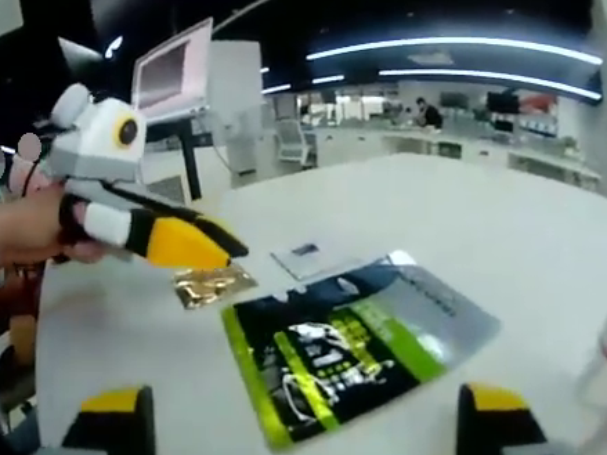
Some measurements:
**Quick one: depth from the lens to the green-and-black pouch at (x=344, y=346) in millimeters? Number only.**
159

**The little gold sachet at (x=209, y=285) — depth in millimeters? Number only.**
235

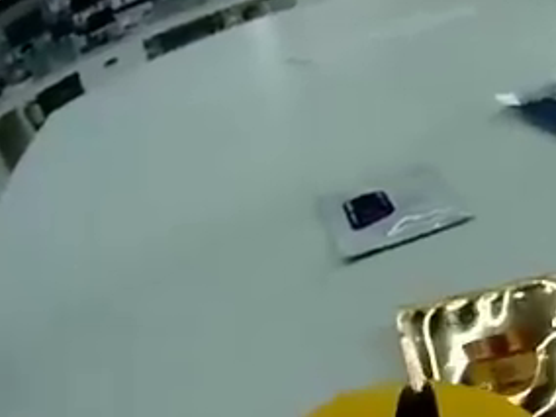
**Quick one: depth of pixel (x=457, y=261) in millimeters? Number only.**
152

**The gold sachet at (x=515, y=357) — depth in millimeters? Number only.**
105

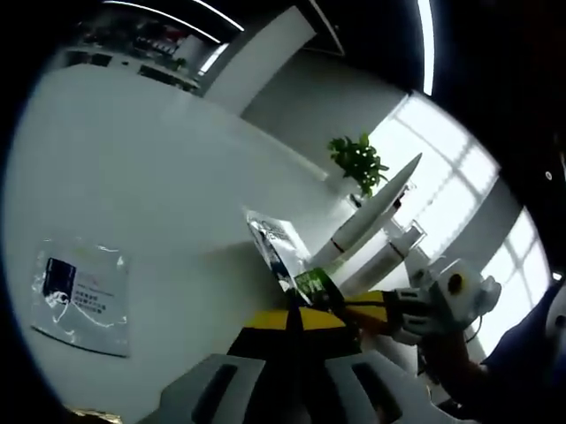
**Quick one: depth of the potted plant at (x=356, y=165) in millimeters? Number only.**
858

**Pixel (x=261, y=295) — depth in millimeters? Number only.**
128

